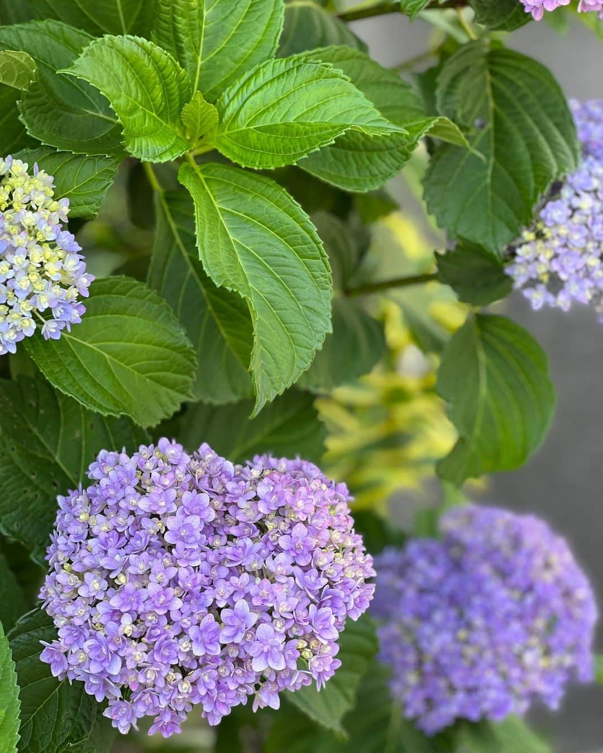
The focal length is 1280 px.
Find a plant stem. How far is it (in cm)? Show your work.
Pixel: (391, 284)
Edges: (345, 293), (437, 275)
Apparent size = sqrt((437 - 345)**2 + (293 - 275)**2) = 94 px
Real size ~ 6.0 cm
Distance = focal length * real size / apparent size = 1280 * 6.0 / 94 = 81.7 cm
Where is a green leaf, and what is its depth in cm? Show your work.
Pixel: (264, 268)
Edges: (224, 167), (303, 370)
Apparent size = sqrt((303 - 224)**2 + (370 - 167)**2) = 218 px
Real size ~ 9.7 cm
Distance = focal length * real size / apparent size = 1280 * 9.7 / 218 = 57.0 cm
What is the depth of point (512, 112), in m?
0.702
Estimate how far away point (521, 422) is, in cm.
74.8
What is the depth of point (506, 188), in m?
0.681
